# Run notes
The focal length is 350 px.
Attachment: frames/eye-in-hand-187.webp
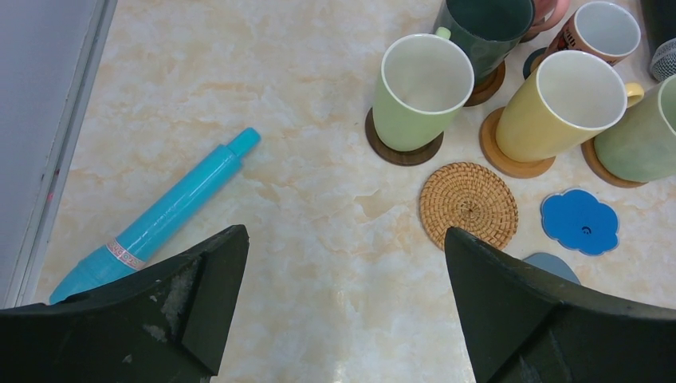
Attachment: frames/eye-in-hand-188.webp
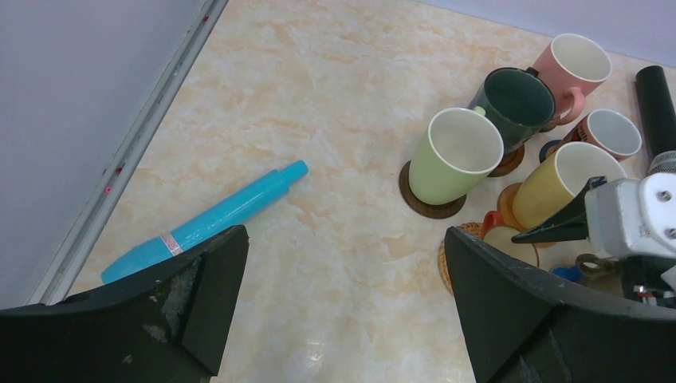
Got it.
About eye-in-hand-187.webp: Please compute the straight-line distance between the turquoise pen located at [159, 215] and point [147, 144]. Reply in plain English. Close to 10.1 cm.
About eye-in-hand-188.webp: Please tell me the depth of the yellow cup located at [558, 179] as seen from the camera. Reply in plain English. The camera is 34.5 cm from the yellow cup located at [558, 179].
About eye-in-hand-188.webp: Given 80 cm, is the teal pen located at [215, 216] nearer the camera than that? Yes
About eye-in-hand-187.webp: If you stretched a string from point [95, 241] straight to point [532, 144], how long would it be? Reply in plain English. Looks like 44.6 cm.
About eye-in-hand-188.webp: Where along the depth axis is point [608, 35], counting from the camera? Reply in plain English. Roughly 61.7 cm.
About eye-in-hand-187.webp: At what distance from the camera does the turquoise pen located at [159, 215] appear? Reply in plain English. Roughly 32.1 cm from the viewpoint.
